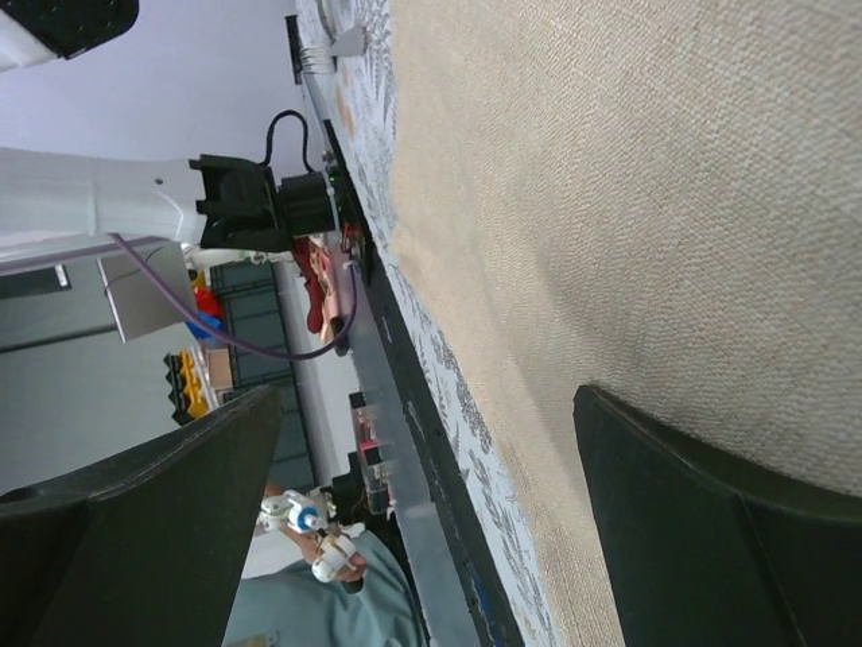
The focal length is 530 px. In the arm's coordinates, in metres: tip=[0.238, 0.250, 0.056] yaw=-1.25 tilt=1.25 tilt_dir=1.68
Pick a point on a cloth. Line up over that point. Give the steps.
Cloth: pixel (626, 188)
Where the gripper would land: (552, 367)
Gap right in the image ≈ 0.014 m
Gap up in the image ≈ 0.063 m
Image right, in the arm's axes = (cos(yaw), sin(yaw)) = (cos(-1.25), sin(-1.25)) = (0.315, -0.949)
Image up, in the arm's axes = (-sin(yaw), cos(yaw)) = (0.949, 0.315)
Move = gap right × image right + gap up × image up = 0.014 × (0.315, -0.949) + 0.063 × (0.949, 0.315) = (0.064, 0.007) m
New position = tip + move = (0.238, 0.250) + (0.064, 0.007) = (0.302, 0.257) m
Length of the move = √(0.064² + 0.007²) = 0.064 m
Lined up to begin with (within 0.02 m)? 0.064 ≥ 0.02, so no
